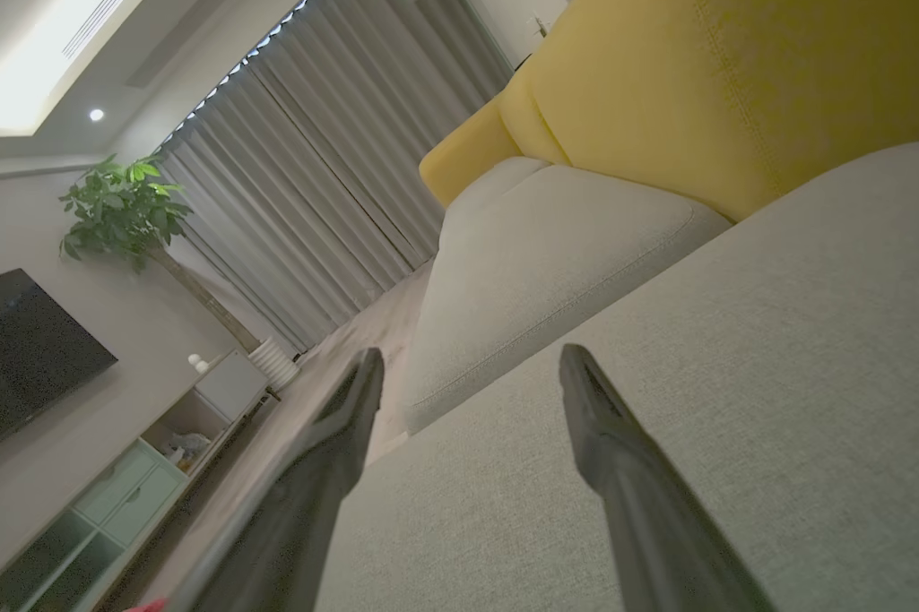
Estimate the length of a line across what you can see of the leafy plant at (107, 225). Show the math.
True span: about 76.1 cm
Edges: (73, 257), (161, 178)
Span in the image = sqrt((161 - 73)^2 + (257 - 178)^2) = 118 px
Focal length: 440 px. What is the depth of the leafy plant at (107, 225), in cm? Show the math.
Distance = focal length * true span / span in the image = 440 * 76.1 / 118 = 283.8 cm
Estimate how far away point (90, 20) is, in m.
2.28
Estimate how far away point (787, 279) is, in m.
0.31
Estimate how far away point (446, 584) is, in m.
0.28
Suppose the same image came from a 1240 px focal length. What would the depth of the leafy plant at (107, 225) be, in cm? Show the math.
Distance = focal length * true span / span in the image = 1240 * 76.1 / 118 = 799.7 cm
